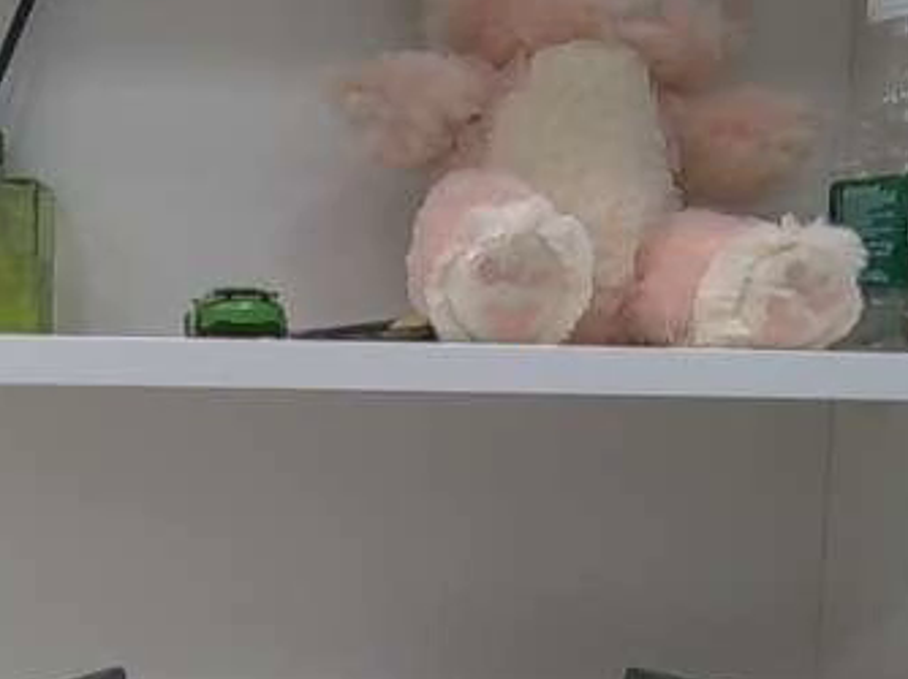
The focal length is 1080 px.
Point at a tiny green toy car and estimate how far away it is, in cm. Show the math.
Pixel: (229, 313)
Endpoints: (188, 312), (284, 312)
Size in pixels = 284 - 188 = 96 px
True size ~ 4.1 cm
Depth = focal length * true size / size in pixels = 1080 * 4.1 / 96 = 46.1 cm
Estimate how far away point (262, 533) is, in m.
0.636
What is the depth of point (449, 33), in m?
0.551
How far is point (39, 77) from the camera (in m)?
0.609
